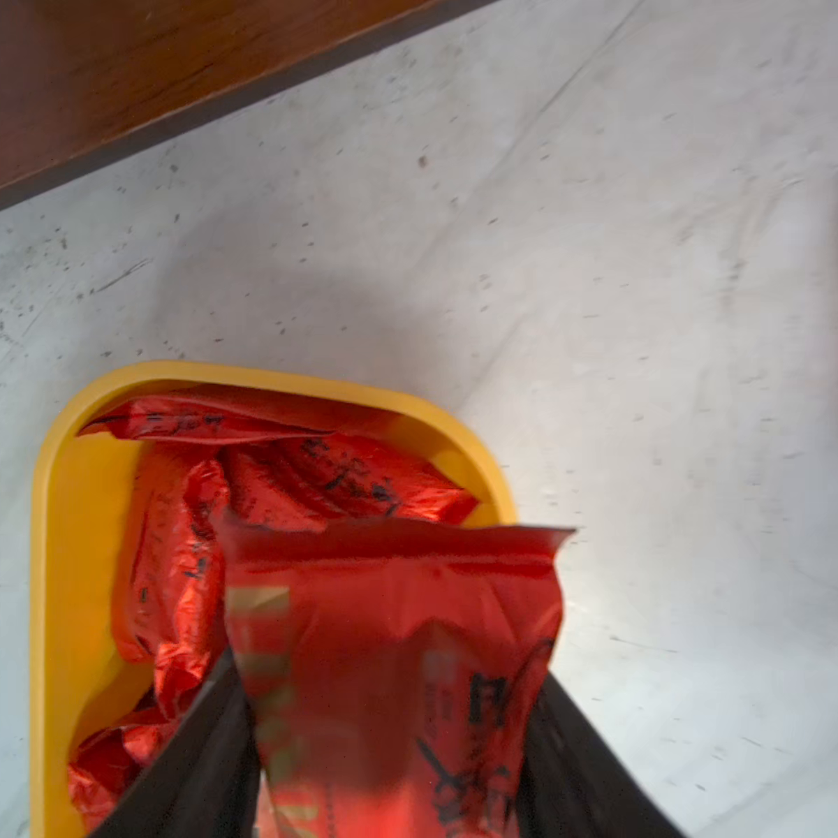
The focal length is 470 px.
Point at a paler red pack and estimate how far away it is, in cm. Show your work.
Pixel: (391, 621)
Edge pixels: (241, 678), (543, 678)
Span in pixels = 543 - 241 = 302 px
True span ≈ 4.7 cm
Depth = focal length * true span / span in pixels = 470 * 4.7 / 302 = 7.3 cm
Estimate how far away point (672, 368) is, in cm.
20.4
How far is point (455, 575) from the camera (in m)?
0.070
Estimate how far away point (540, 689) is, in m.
0.079
